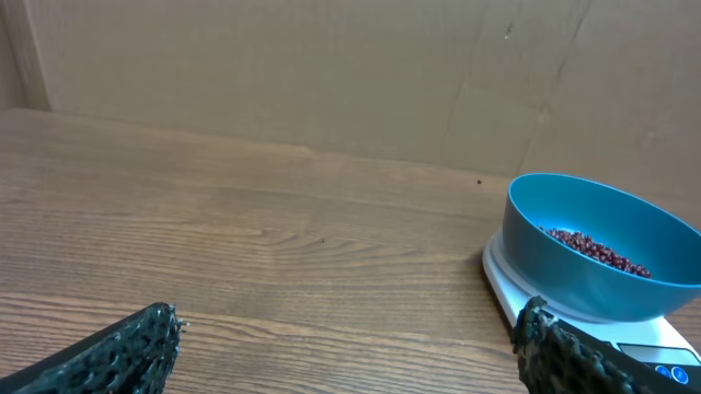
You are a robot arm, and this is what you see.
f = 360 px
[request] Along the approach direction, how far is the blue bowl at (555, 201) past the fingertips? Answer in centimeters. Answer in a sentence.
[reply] The approach depth from the fingertips to the blue bowl at (555, 201) is about 28.2 cm.
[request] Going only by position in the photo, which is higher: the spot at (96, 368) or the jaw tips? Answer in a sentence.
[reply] In the photo, the jaw tips appear higher than the spot at (96, 368).
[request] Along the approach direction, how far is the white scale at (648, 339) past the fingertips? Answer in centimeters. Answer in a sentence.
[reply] The approach depth from the fingertips to the white scale at (648, 339) is about 15.0 cm.
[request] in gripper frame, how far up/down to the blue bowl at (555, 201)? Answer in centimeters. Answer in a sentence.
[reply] For the arm to point straight at the blue bowl at (555, 201), its up/down shift in gripper coordinates is 10.5 cm down.
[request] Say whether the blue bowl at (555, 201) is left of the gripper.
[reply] no
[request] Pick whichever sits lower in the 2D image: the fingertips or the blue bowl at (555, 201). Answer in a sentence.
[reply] The fingertips are lower in the 2D image.
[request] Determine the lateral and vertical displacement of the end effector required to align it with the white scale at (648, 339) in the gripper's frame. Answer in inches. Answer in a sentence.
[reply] Aligning the claw with the white scale at (648, 339) in the gripper frame takes 10.2 in to the right and 6.8 in down.
